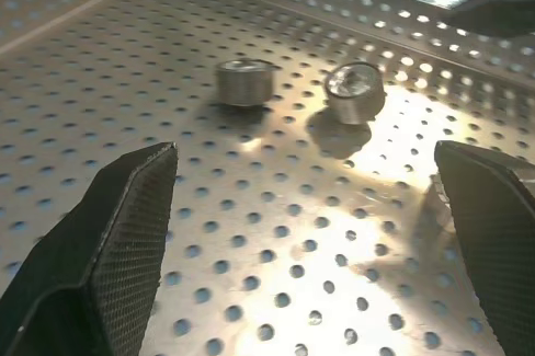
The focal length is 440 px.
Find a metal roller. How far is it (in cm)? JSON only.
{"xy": [354, 91], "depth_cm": 25.0}
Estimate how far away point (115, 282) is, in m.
0.065
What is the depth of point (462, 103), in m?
0.282
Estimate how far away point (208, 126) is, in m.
0.254
